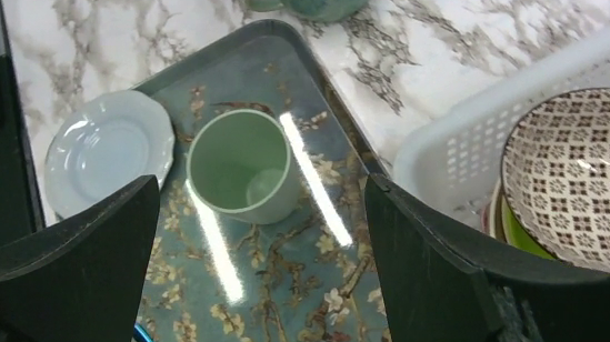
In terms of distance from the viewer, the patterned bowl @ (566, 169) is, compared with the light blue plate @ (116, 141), closer.
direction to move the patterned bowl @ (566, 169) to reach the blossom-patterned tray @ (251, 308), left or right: left
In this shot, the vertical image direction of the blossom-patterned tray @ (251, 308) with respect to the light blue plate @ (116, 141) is down.
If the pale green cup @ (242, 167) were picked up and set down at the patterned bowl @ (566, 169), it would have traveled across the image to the right.
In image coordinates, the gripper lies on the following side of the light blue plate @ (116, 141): right.
